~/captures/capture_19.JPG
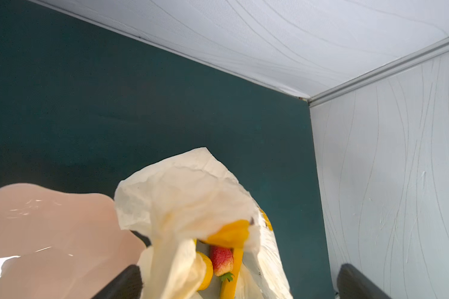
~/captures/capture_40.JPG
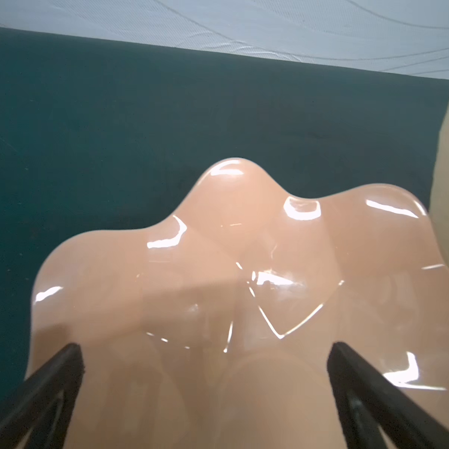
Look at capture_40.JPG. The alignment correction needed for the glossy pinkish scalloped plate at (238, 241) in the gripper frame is 0.8 in right and 0.3 in up.
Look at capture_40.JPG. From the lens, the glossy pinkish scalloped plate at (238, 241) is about 6.1 in away.
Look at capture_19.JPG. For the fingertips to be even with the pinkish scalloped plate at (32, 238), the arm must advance 5.6 in.
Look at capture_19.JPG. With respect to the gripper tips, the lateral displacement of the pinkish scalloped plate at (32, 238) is 11.2 in left.
